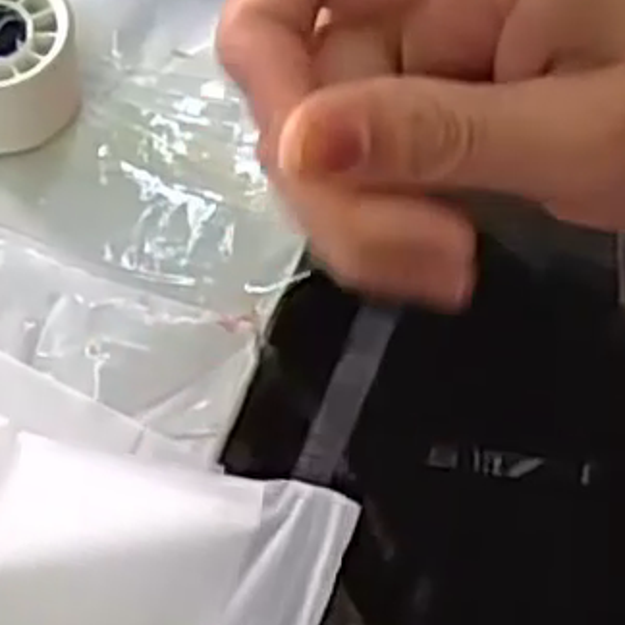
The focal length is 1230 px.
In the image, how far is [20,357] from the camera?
1.086 feet

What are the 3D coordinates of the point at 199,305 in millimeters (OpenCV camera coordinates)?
(-32, -2, 346)

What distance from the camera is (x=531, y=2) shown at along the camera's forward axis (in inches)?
9.59

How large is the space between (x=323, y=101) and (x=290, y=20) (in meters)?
0.02

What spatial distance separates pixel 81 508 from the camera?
0.28 meters

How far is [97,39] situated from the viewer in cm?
38.2

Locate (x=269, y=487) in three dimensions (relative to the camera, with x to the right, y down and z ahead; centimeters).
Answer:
(-1.0, 3.8, 27.7)

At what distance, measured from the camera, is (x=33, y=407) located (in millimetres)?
325

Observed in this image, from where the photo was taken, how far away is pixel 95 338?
0.34m

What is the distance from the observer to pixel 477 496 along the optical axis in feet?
1.62

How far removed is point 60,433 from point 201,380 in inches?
1.58

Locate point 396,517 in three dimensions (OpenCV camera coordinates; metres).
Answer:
(0.032, 0.080, 0.506)

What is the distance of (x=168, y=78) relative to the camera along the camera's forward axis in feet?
1.25

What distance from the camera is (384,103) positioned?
241mm
